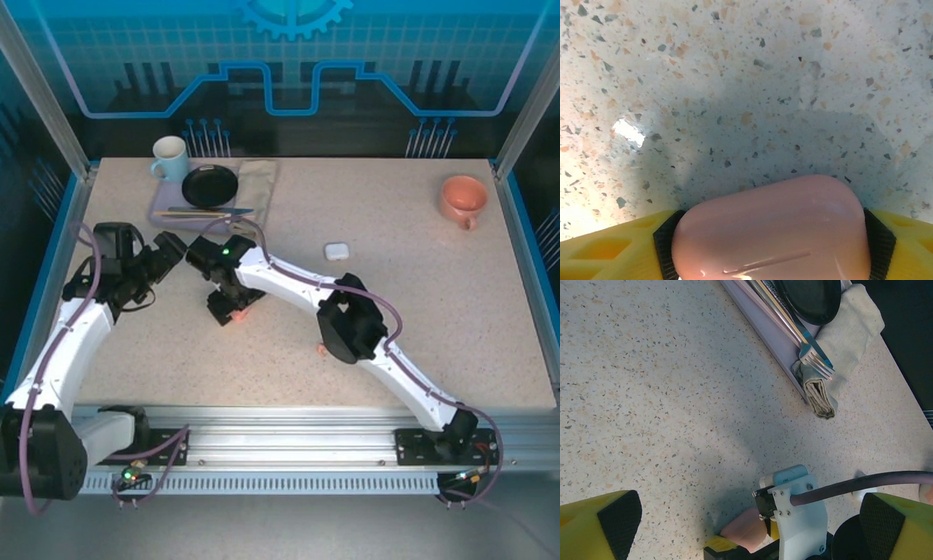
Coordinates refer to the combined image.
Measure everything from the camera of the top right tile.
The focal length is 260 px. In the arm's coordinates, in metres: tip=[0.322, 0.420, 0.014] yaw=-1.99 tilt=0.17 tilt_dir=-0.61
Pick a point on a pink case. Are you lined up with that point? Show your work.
Pink case: pixel (768, 230)
Where the gripper would land: (772, 222)
Error right in the picture ≈ -0.001 m
Error up in the picture ≈ 0.010 m, after correcting for the viewing angle (in raw pixels, the point is below the landing spot)
Picture right, in the arm's axes = (cos(yaw), sin(yaw)) = (cos(-1.99), sin(-1.99)) = (-0.407, -0.913)
Picture up, in the arm's axes = (-sin(yaw), cos(yaw)) = (0.913, -0.407)
Move = error right × picture right + error up × picture up = -0.001 × (-0.407, -0.913) + 0.010 × (0.913, -0.407) = (0.010, -0.003) m
Target = tip + move = (0.322, 0.420) + (0.010, -0.003) = (0.332, 0.417) m
Distance to move = √(0.010² + (-0.003)²) = 0.010 m
Lined up (within 0.02 m)? 0.010 < 0.02, so yes
